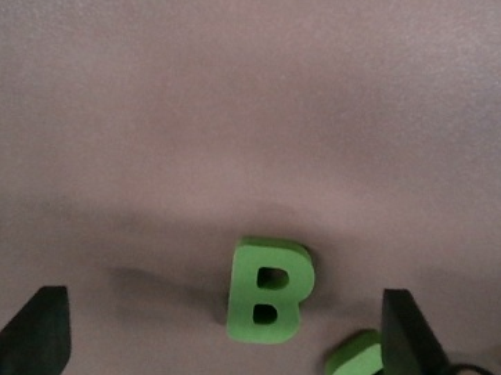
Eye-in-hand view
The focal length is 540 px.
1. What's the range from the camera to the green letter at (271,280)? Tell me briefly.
The depth is 6.5 inches.
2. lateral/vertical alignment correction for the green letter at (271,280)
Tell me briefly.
0.6 inches right and 0.5 inches up to line up with the green letter at (271,280).
